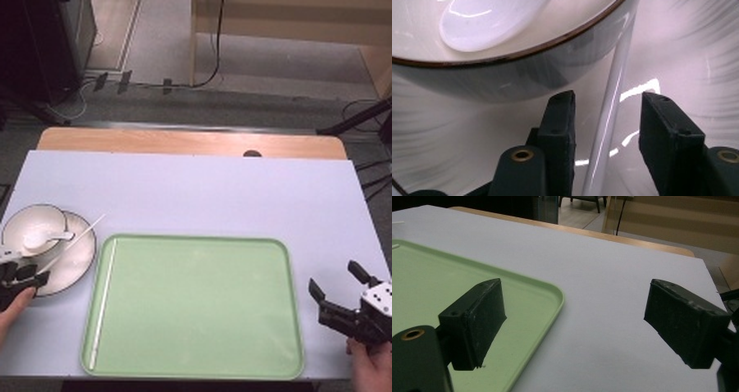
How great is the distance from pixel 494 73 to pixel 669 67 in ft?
0.346

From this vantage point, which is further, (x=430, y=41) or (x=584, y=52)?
(x=430, y=41)

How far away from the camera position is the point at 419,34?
0.125 metres

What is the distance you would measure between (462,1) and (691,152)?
0.410 ft

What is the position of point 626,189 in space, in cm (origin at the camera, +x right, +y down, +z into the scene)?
(2.7, 4.1, 11.7)

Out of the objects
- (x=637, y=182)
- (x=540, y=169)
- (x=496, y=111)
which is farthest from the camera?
(x=496, y=111)

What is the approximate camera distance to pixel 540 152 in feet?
0.227

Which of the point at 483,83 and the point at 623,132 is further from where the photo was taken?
the point at 623,132

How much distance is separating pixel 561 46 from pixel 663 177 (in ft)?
0.152

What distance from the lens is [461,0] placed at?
13.7 cm

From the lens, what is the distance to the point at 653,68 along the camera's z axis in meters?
0.148

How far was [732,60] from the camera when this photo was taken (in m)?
0.126

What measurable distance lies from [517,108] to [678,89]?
0.086m

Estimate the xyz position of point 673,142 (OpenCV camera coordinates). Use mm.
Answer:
(29, 12, 69)

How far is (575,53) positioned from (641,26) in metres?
0.093

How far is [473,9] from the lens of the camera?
13.6cm

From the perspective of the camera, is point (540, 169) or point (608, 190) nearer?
point (540, 169)

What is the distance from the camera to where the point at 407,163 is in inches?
4.40

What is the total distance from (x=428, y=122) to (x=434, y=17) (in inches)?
1.96

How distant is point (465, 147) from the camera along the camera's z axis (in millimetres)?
130

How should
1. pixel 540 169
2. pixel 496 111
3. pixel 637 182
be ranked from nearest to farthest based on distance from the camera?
pixel 540 169 < pixel 637 182 < pixel 496 111

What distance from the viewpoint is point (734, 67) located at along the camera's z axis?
0.124 meters

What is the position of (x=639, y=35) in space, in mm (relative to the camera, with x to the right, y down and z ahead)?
(44, -37, 157)
